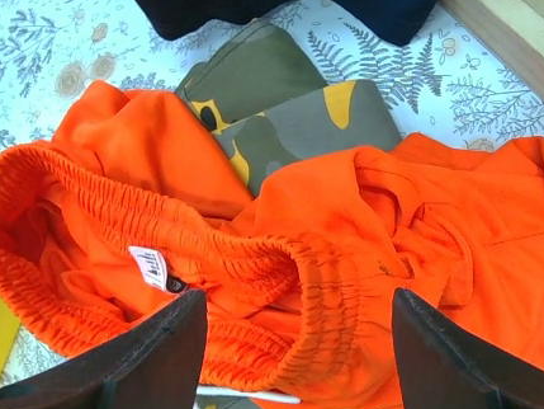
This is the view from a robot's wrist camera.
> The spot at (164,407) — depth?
10.2 cm
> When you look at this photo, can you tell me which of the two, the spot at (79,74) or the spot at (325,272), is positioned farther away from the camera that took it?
the spot at (79,74)
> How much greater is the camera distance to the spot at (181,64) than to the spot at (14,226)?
7.8 cm
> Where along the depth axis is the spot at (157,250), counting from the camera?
31.9 cm
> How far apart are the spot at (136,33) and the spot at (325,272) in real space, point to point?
35.7 cm
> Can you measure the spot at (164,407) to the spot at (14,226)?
31.9 cm
